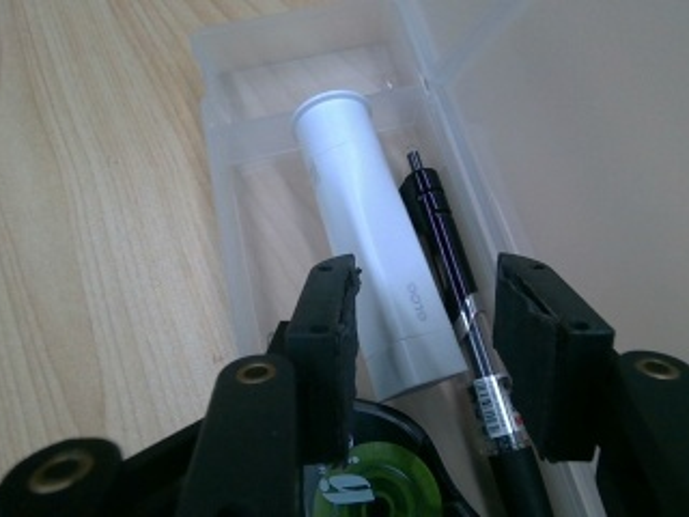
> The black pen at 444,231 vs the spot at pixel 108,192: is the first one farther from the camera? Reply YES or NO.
NO
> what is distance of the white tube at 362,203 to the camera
12.9 centimetres
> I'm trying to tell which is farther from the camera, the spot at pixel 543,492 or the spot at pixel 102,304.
the spot at pixel 102,304
